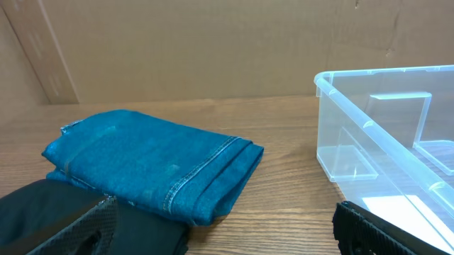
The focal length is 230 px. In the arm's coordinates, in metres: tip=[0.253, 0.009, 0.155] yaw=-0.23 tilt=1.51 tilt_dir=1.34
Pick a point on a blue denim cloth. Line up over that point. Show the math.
Blue denim cloth: pixel (175, 167)
Spot straight below the gripper: below the image
Gap right in the image ≈ -0.073 m
Gap up in the image ≈ 0.171 m
Image right, in the arm's axes = (cos(yaw), sin(yaw)) = (cos(-0.23), sin(-0.23)) = (0.974, -0.228)
Image up, in the arm's axes = (-sin(yaw), cos(yaw)) = (0.228, 0.974)
Move = gap right · image right + gap up · image up = -0.073 · (0.974, -0.228) + 0.171 · (0.228, 0.974) = (-0.032, 0.183) m
Goal = tip + move = (0.253, 0.009) + (-0.032, 0.183) = (0.221, 0.192) m
Length of the move = √((-0.032)² + 0.183²) = 0.186 m
Lined up already (within 0.02 m)? 0.186 ≥ 0.02, so no
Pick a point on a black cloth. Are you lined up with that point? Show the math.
Black cloth: pixel (45, 202)
Spot straight below the gripper: below the image
Gap right in the image ≈ -0.221 m
Gap up in the image ≈ 0.124 m
Image right, in the arm's axes = (cos(yaw), sin(yaw)) = (cos(-0.23), sin(-0.23)) = (0.974, -0.228)
Image up, in the arm's axes = (-sin(yaw), cos(yaw)) = (0.228, 0.974)
Move = gap right · image right + gap up · image up = -0.221 · (0.974, -0.228) + 0.124 · (0.228, 0.974) = (-0.187, 0.171) m
Goal = tip + move = (0.253, 0.009) + (-0.187, 0.171) = (0.066, 0.180) m
Length of the move = √((-0.187)² + 0.171²) = 0.253 m
Lined up (within 0.02 m)? 0.253 ≥ 0.02, so no
